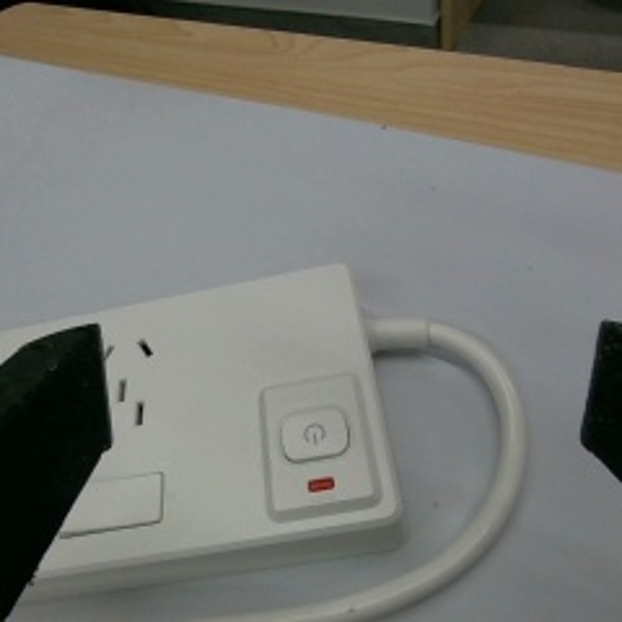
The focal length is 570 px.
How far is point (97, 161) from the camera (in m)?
0.29
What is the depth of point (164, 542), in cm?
14.3
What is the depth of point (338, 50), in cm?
34.6
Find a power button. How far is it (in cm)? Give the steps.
Pixel: (309, 436)
Edge pixels: (280, 440), (349, 428)
Size in pixels = √((349 − 280)² + (440 − 428)²) = 70 px
Real size ≈ 1.9 cm
Depth = focal length × real size / size in pixels = 570 × 1.9 / 70 = 15.5 cm
